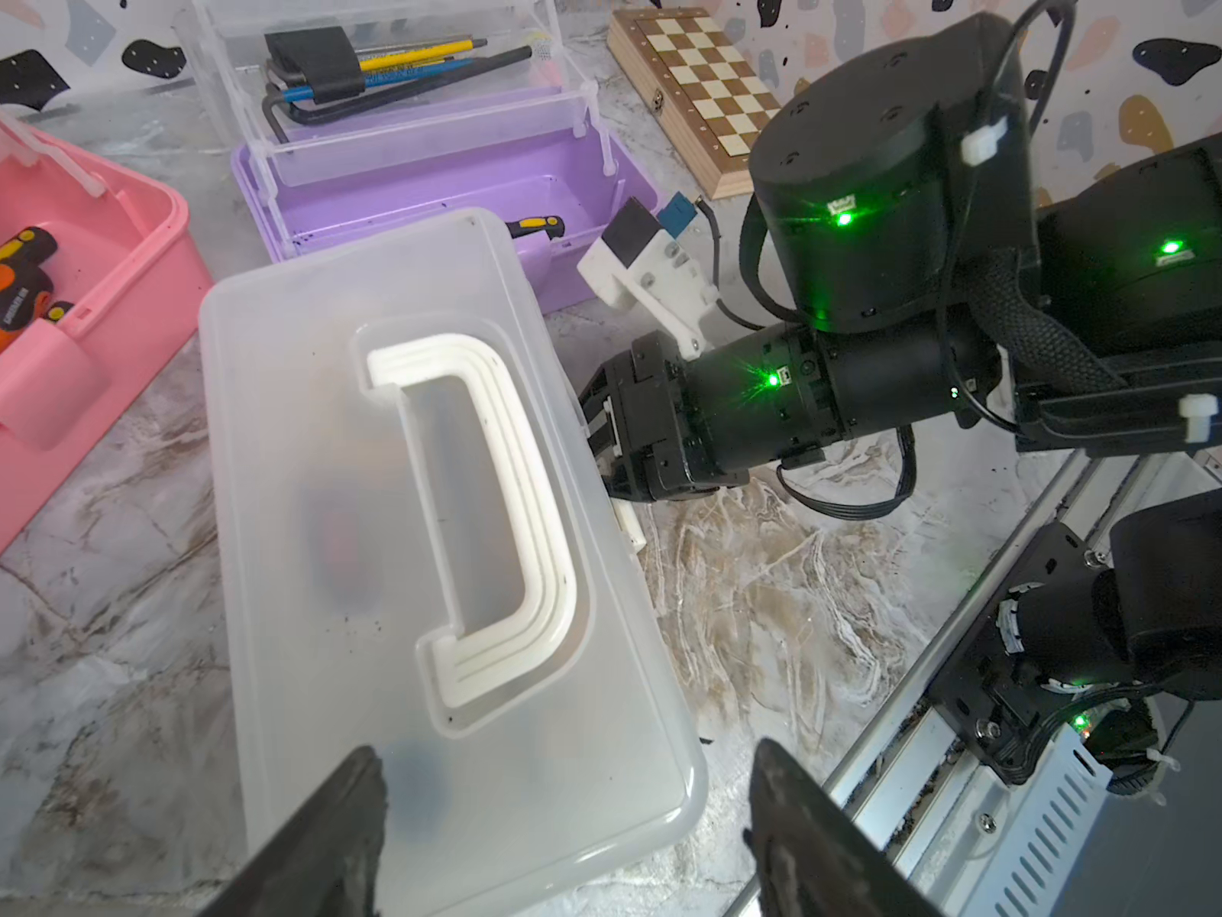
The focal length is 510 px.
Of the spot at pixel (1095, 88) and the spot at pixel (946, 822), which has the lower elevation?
It's the spot at pixel (946, 822).
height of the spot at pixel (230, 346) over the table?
Its height is 13.6 cm.
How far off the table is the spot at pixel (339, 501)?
It's 14.3 cm up.
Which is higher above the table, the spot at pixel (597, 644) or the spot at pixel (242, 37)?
It's the spot at pixel (597, 644).
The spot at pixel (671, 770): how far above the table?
It's 15.2 cm up.
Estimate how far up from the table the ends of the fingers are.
I'd estimate 21.7 cm.
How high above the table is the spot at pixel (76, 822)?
It's 0.0 cm up.
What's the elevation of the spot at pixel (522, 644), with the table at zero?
It's 15.6 cm up.
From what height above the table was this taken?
It's 32.3 cm up.
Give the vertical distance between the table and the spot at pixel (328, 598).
Its height is 14.0 cm.
